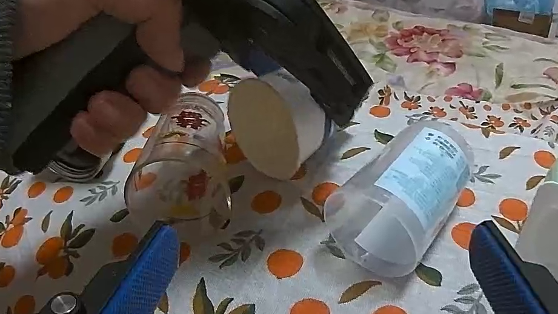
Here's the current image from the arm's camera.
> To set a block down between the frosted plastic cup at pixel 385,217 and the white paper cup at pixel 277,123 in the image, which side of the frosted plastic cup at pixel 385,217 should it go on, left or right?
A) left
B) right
A
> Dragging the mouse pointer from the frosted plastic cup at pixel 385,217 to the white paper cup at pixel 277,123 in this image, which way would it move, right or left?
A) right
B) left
B
